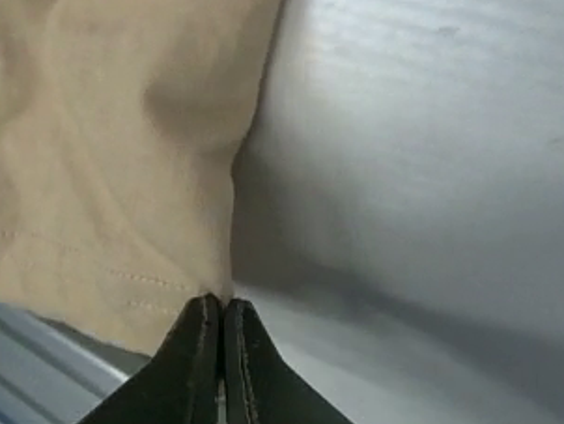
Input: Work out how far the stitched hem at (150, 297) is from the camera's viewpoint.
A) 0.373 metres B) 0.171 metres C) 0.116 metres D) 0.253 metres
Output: B)
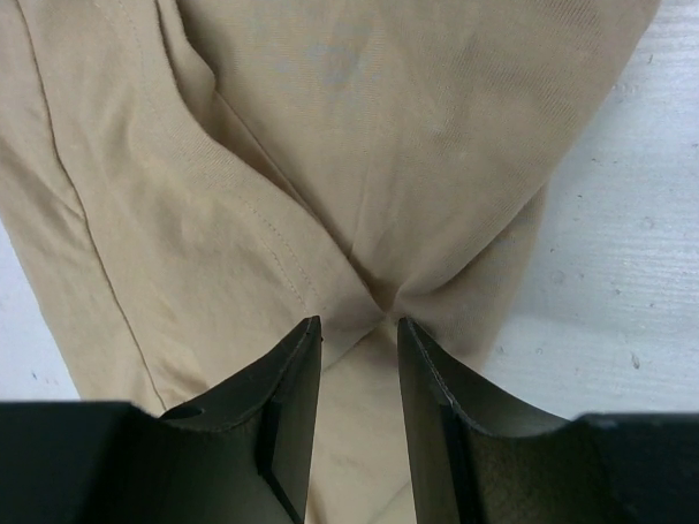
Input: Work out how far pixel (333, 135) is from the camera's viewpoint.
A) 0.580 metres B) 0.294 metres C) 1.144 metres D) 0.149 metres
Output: D)
